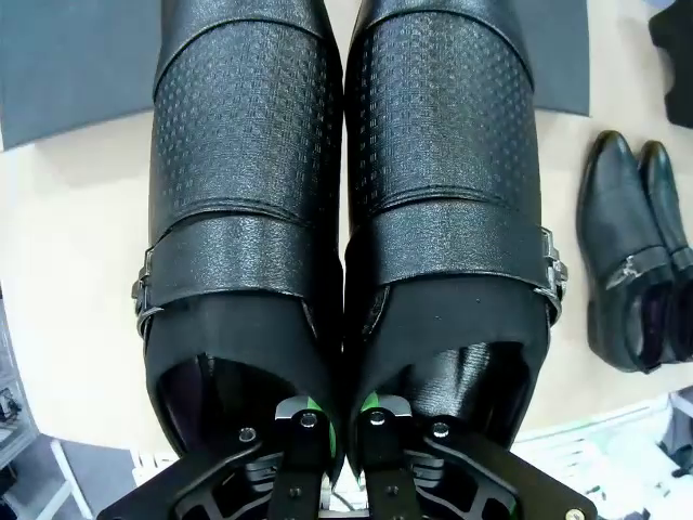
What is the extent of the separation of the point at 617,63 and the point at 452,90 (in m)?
0.46

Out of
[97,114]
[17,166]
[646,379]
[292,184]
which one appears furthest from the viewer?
[646,379]

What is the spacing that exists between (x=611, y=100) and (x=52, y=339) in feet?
2.47

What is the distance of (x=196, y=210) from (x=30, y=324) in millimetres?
457

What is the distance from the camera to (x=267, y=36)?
0.12 m

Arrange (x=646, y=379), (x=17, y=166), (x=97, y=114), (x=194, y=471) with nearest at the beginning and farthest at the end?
1. (x=194, y=471)
2. (x=97, y=114)
3. (x=17, y=166)
4. (x=646, y=379)

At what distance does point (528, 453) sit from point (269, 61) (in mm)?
718

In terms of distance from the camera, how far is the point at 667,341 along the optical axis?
0.33 m

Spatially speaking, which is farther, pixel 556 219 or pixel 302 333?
pixel 556 219

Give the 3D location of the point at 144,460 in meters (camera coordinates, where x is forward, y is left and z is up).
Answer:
(0.557, 0.346, -0.335)

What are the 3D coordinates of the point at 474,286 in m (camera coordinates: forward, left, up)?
(0.101, -0.034, -0.005)

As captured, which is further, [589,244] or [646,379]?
[646,379]

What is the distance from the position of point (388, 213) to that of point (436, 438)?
0.218ft

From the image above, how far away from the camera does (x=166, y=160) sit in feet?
0.38

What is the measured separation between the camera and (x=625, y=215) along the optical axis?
0.35 m

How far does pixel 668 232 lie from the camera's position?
1.101 ft

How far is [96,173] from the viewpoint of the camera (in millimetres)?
363

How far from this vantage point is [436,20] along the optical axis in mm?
115

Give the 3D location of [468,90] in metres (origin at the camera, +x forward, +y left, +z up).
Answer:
(0.114, -0.040, 0.057)

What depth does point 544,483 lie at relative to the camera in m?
0.08

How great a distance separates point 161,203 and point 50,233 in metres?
0.38

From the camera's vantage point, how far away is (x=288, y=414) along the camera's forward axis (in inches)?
4.52

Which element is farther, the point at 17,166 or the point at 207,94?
the point at 17,166
